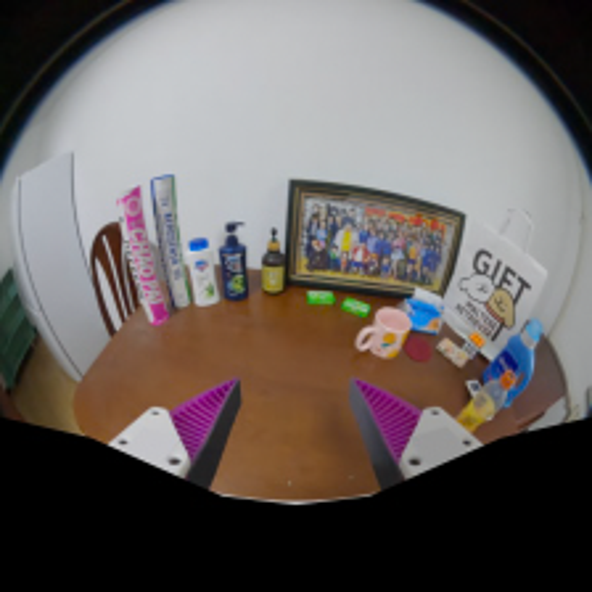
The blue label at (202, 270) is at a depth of 23.9 in.
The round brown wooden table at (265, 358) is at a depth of 21.1 in.
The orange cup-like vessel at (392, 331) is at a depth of 19.7 in.
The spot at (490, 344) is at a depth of 20.1 in.
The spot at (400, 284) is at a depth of 29.9 in.
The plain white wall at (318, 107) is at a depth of 21.4 in.
